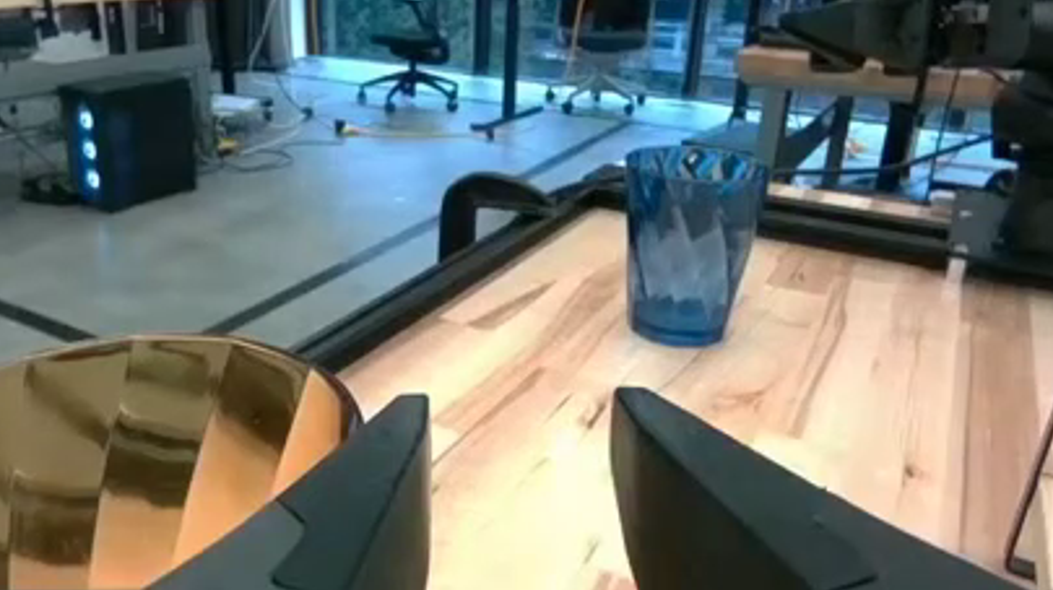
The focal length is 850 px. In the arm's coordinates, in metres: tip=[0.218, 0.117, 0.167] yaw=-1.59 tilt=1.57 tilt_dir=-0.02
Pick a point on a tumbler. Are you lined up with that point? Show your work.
Tumbler: at (695, 248)
Going straight down, the gripper lands: below the image
Error right in the image ≈ 0.146 m
Error up in the image ≈ 0.390 m
Image right, in the arm's axes = (cos(yaw), sin(yaw)) = (cos(-1.59), sin(-1.59)) = (-0.019, -1.000)
Image up, in the arm's axes = (-sin(yaw), cos(yaw)) = (1.000, -0.019)
Move = error right · image right + error up · image up = 0.146 · (-0.019, -1.000) + 0.390 · (1.000, -0.019) = (0.387, -0.153) m
Target = tip + move = (0.218, 0.117) + (0.387, -0.153) = (0.605, -0.036) m
Length of the move = √(0.387² + (-0.153)²) = 0.416 m
Lined up (within 0.02 m)? 0.416 ≥ 0.02, so no
